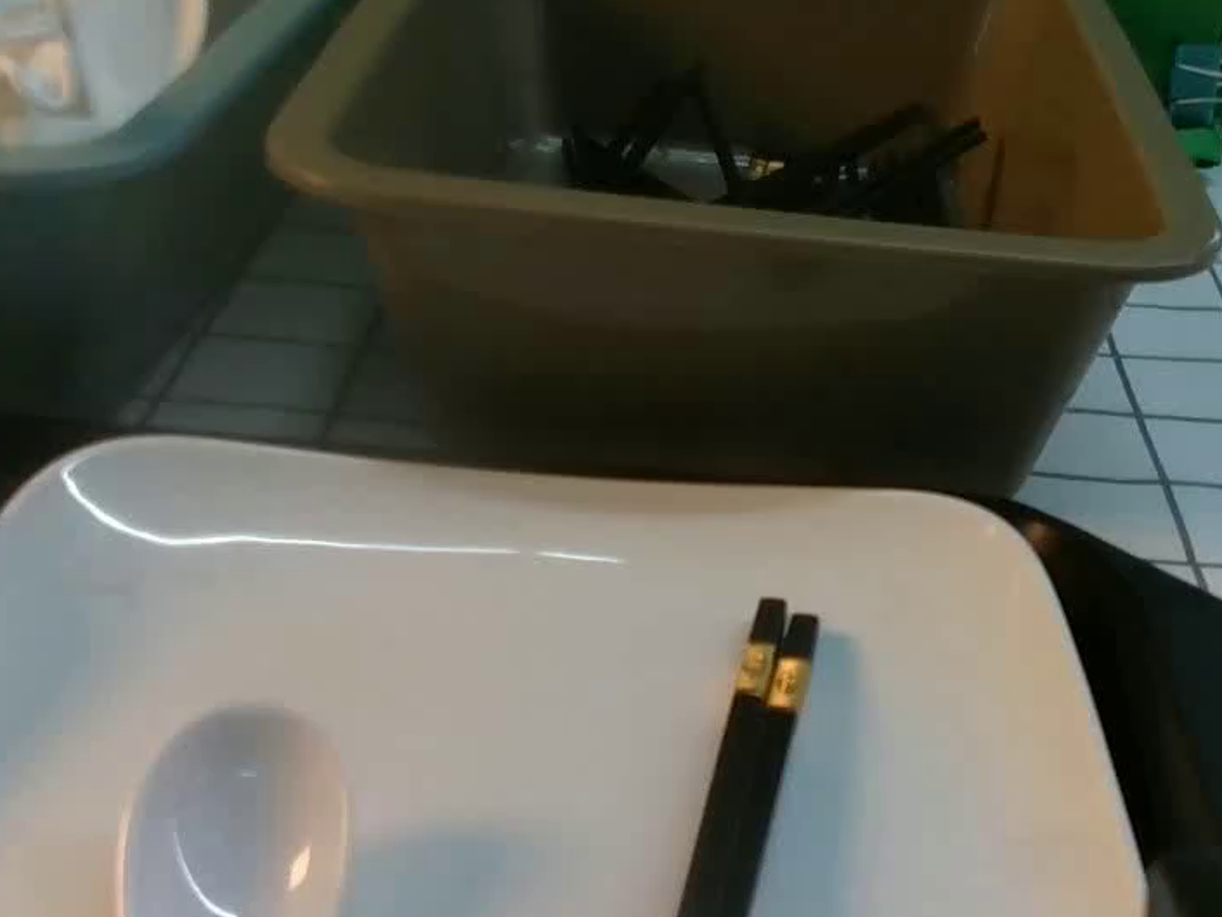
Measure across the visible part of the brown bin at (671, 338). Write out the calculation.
Real size: about 22.8 cm
Edges: (275, 165), (1216, 218)
Size in pixels = sqrt((1216 - 275)^2 + (218 - 165)^2) = 942 px
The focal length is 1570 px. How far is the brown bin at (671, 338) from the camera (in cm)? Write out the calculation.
Distance from the camera = focal length * real size / size in pixels = 1570 * 22.8 / 942 = 38.0 cm
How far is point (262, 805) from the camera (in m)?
0.295
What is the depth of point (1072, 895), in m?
0.304
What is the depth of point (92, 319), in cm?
39.9
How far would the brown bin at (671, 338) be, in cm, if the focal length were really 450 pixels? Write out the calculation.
Distance from the camera = focal length * real size / size in pixels = 450 * 22.8 / 942 = 10.9 cm
